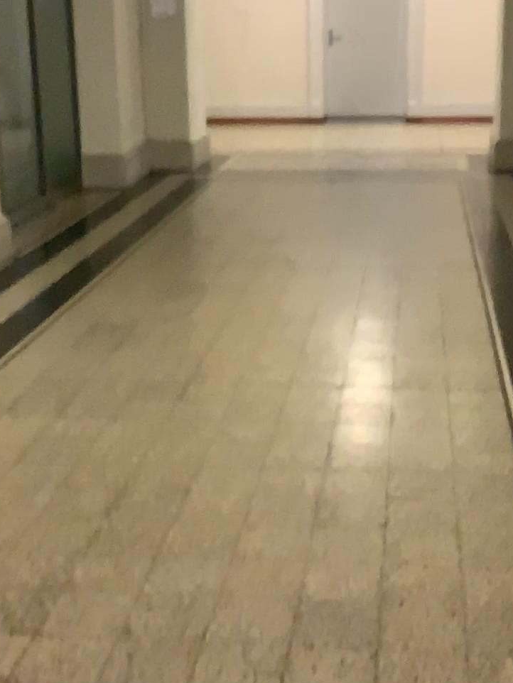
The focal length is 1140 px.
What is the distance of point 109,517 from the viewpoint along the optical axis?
3.32m

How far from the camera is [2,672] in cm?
259

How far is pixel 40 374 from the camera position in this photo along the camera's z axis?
179 inches

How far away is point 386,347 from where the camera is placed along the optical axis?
475cm

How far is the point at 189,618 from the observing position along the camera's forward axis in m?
2.79

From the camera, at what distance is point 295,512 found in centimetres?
333

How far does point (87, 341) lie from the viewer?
194 inches

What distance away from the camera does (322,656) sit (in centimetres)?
262

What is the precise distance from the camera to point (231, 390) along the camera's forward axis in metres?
4.33
